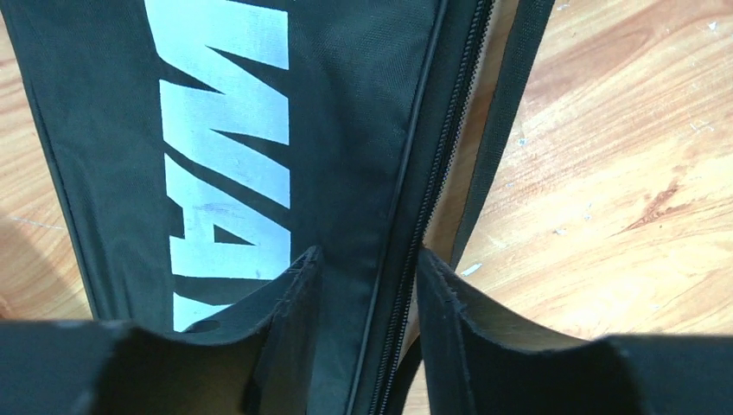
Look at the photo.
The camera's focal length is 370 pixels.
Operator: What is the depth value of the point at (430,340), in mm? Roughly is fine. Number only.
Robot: 104
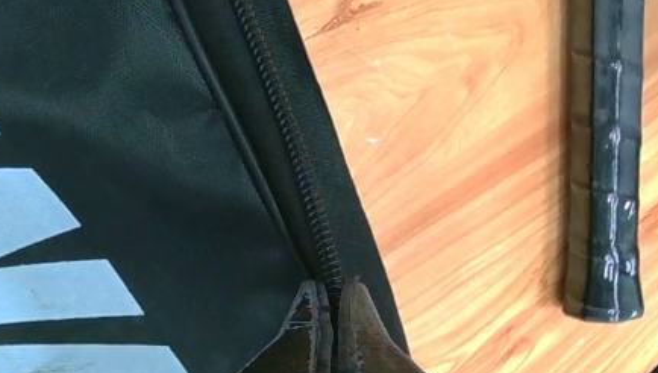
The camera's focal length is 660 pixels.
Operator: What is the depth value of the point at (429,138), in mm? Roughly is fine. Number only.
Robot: 227
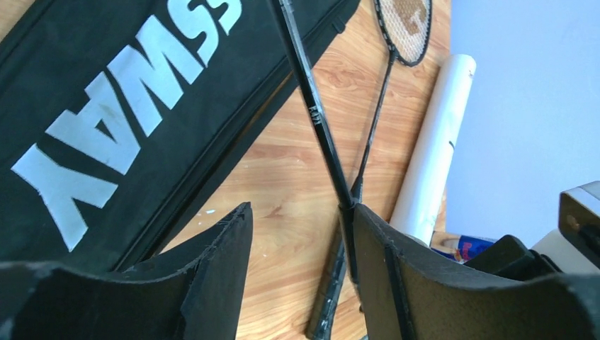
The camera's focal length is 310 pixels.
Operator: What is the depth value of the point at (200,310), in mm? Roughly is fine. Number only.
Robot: 71
